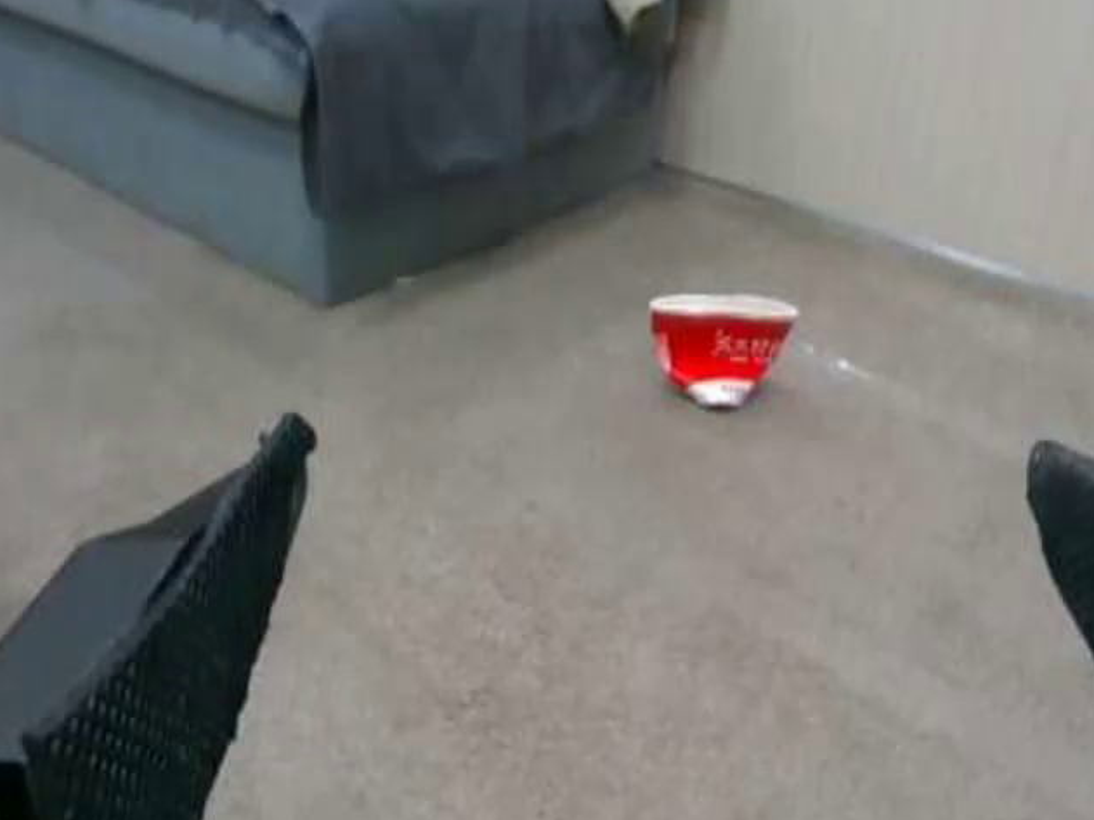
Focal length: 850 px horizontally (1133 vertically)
How long would the red cup be if I held it up to a ruler?
13.7 cm
what depth is the red cup at
90.3 cm
